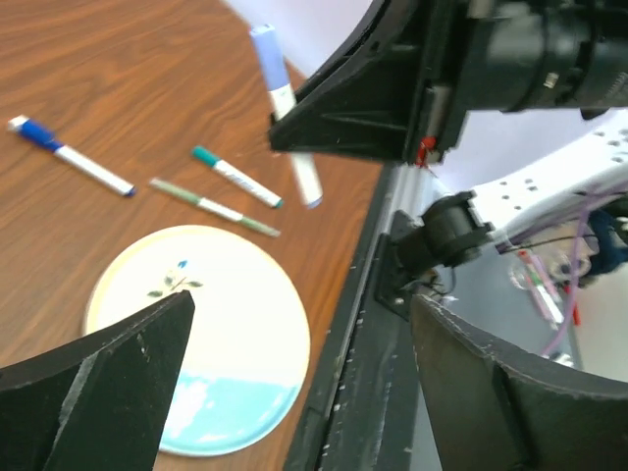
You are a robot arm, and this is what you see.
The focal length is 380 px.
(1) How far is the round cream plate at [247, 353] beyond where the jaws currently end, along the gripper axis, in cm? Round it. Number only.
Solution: 8
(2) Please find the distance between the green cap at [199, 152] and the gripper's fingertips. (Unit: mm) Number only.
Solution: 347
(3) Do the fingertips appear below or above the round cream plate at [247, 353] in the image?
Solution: above
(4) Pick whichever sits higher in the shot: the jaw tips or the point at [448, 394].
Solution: the jaw tips
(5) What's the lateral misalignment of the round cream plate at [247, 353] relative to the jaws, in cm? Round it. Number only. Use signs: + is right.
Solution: -6
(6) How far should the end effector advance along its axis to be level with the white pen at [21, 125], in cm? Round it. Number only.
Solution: 21
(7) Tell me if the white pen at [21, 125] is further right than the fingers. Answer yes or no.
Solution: no
